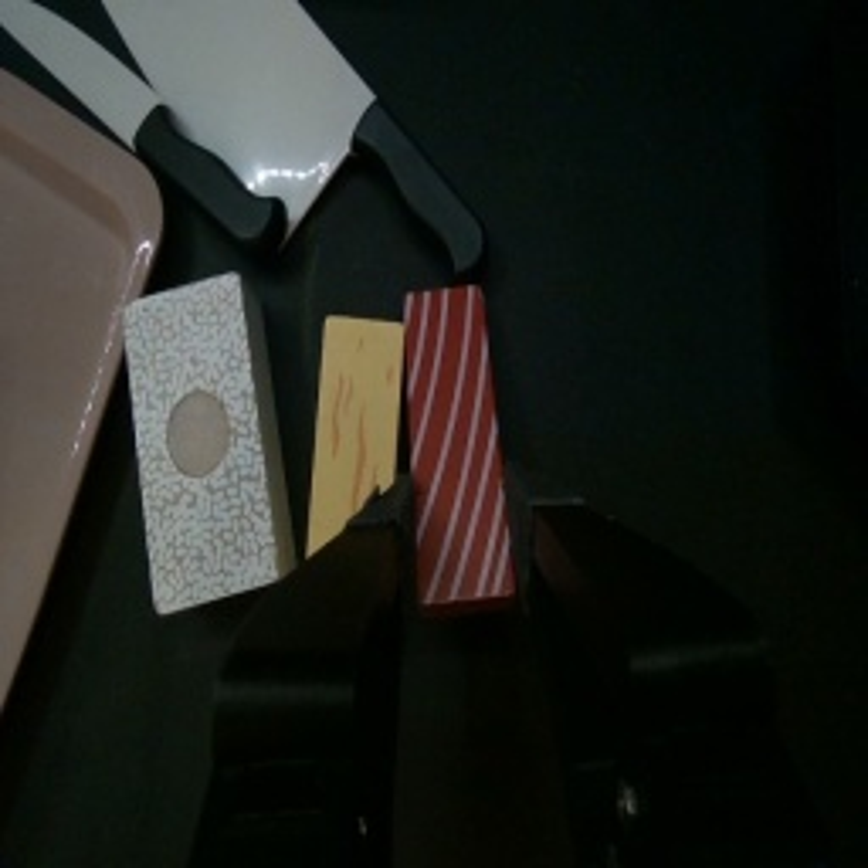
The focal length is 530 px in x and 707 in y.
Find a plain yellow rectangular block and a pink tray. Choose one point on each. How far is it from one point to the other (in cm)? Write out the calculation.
Plain yellow rectangular block: pixel (364, 361), depth ≈ 14.8 cm
Pink tray: pixel (79, 215), depth ≈ 16.3 cm
Difference in the image plane ≈ 9.7 cm
Depth difference = 16.3 - 14.8 = 1.5 cm
Straight-line distance = √(difference in the image plane² + depth difference²) = √(9.7² + 1.5²) = 9.8 cm
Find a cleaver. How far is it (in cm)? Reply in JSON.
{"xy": [259, 86], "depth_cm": 16.5}
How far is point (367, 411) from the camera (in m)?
0.147
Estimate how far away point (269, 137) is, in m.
0.163
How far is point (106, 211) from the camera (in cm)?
15.9
